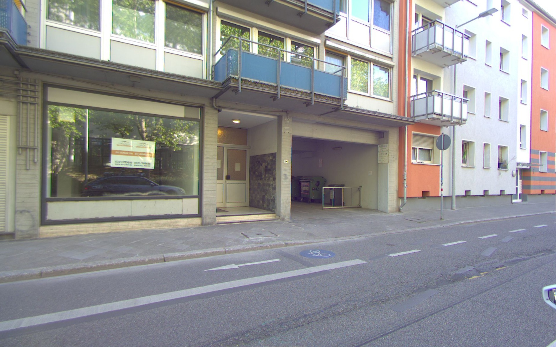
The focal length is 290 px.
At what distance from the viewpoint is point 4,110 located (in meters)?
6.07

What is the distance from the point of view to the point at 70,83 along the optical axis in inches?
261

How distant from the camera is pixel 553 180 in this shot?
828 inches

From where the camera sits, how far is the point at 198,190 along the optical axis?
26.9 ft

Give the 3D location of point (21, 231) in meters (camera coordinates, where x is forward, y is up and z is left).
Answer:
(6.16, -1.17, 5.59)

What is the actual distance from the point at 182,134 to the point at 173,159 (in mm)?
2217

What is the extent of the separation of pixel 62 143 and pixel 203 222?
22.9ft

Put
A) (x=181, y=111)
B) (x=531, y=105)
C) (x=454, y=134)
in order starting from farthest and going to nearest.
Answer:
(x=531, y=105) > (x=454, y=134) > (x=181, y=111)

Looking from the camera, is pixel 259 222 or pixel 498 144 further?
pixel 498 144

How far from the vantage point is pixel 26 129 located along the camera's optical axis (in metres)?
6.18

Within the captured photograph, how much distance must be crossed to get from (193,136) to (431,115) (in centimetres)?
949

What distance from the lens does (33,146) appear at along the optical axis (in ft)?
20.5

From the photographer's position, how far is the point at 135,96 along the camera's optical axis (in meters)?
7.36

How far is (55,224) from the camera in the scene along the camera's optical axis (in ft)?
21.4

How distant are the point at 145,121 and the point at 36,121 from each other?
9.06ft

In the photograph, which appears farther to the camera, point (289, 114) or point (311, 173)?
point (311, 173)

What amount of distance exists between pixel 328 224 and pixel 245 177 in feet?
13.6

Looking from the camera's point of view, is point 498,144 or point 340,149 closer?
point 340,149

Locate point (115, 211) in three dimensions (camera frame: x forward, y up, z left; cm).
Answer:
(718, -87, 414)

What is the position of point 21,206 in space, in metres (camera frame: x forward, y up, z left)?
(6.18, -0.65, 5.60)

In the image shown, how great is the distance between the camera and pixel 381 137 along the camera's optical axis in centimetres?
1232

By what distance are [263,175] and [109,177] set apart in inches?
543

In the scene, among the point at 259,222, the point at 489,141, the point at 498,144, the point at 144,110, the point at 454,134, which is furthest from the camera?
the point at 498,144
